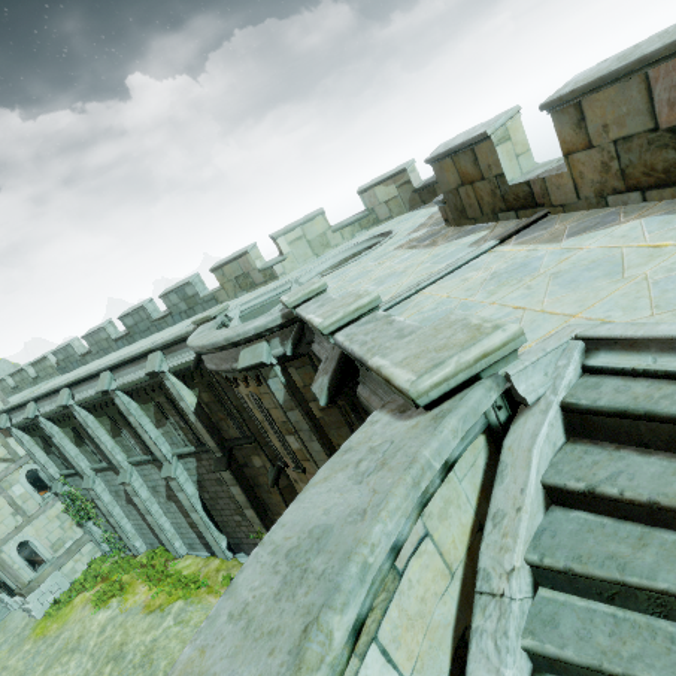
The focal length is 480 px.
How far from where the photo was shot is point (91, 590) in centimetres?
2473

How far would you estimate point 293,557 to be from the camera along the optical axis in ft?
8.26

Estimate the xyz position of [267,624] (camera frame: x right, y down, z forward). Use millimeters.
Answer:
(-325, 1348, 2152)

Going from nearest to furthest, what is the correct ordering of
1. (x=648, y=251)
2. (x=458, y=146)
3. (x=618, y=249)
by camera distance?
1. (x=648, y=251)
2. (x=618, y=249)
3. (x=458, y=146)

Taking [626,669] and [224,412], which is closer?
[626,669]

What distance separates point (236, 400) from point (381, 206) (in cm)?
893

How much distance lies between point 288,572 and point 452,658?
1.37m

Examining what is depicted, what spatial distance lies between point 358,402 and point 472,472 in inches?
141

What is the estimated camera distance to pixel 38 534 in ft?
86.4

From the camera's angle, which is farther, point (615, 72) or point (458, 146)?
point (458, 146)

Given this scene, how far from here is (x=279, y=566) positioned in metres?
2.50

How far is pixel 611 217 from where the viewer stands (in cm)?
563

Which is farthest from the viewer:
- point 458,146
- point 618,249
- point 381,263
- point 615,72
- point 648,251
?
point 381,263

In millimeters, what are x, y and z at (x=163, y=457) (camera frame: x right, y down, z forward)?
(-7423, 5197, 20538)

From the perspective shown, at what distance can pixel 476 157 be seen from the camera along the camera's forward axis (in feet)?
26.8

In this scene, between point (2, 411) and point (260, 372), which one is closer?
point (260, 372)

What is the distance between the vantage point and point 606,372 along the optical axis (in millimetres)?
3083

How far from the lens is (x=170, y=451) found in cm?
2064

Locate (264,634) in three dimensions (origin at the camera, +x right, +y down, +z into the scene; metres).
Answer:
(-0.33, 1.37, 2.10)

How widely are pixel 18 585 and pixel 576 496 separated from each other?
102ft

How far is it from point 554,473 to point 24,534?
3087 cm

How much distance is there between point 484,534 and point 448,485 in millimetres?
388

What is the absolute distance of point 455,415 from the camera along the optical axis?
305cm
